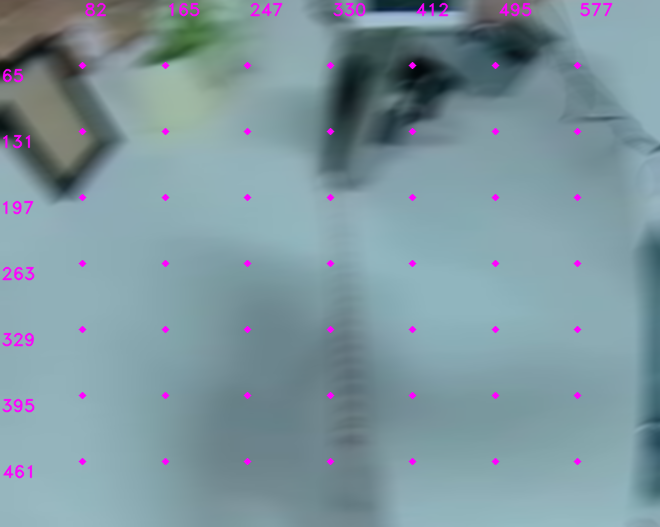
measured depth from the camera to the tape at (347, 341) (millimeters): 218
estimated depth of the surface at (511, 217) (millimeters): 273
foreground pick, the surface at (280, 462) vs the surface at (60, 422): surface at (280, 462)
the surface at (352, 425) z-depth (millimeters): 184
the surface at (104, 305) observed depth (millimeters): 264
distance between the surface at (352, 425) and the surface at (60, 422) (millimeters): 196
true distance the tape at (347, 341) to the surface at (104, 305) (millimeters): 191
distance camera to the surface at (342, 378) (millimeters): 203
